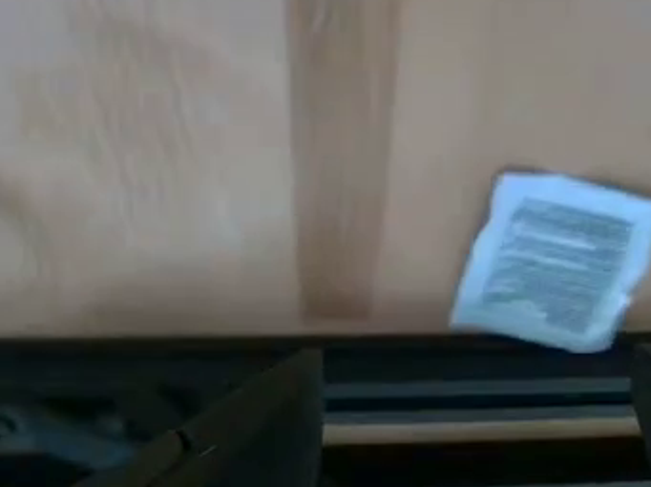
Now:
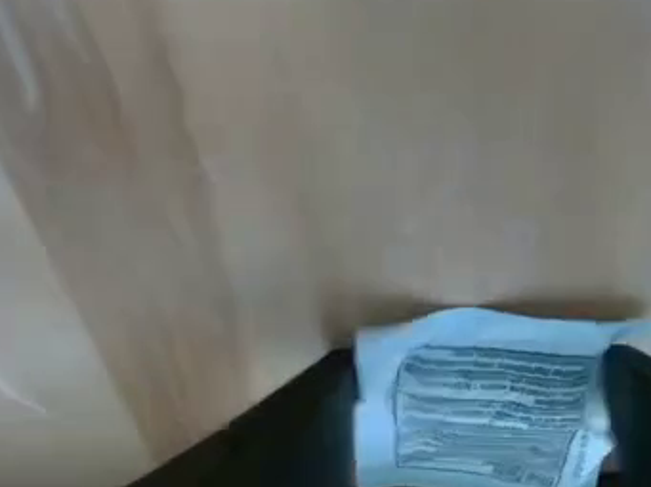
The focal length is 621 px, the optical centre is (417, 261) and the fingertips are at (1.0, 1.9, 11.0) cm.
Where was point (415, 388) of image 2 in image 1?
[517, 231]
